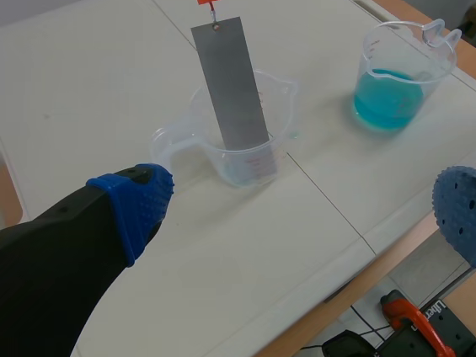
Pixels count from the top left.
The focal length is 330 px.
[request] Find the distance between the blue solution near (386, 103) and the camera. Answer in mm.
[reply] 351 mm
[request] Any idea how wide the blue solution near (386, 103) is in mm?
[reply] 71 mm
